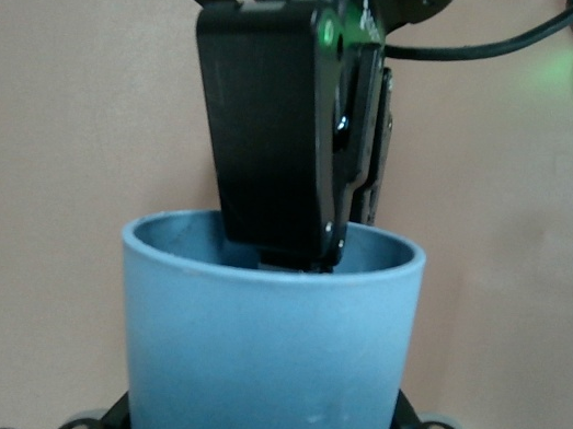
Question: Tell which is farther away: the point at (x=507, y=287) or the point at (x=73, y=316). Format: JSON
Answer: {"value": "point at (x=507, y=287)"}

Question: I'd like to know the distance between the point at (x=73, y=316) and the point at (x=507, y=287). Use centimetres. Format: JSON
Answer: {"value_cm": 49.4}

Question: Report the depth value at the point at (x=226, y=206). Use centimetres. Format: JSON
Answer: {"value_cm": 12.4}

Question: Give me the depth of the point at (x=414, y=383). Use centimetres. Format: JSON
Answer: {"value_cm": 47.4}

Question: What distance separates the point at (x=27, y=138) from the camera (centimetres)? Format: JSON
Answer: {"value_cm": 38.7}

